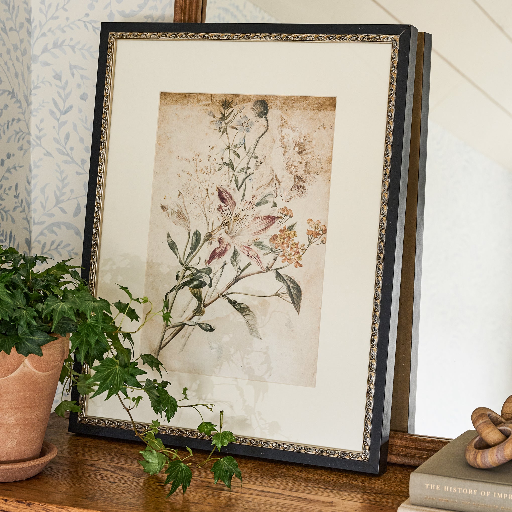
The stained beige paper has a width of 24.9 centimetres.
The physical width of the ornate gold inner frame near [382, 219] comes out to 40.6 centimetres.
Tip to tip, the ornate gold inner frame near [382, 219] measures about 57.3 centimetres.
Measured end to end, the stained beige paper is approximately 39.2 centimetres.
